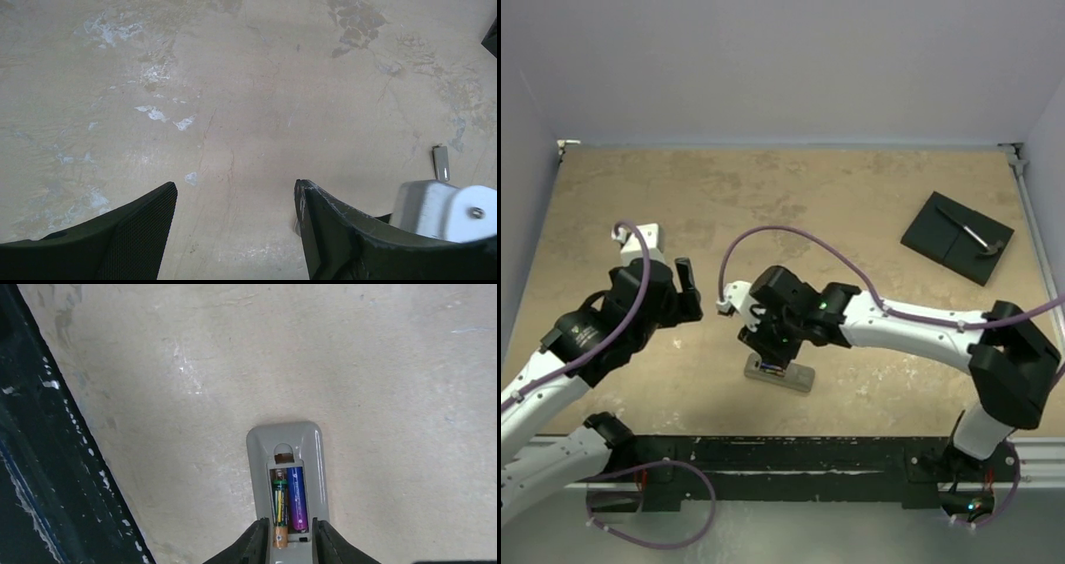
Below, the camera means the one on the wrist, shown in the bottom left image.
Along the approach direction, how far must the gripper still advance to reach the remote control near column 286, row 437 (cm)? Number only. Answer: 6.1
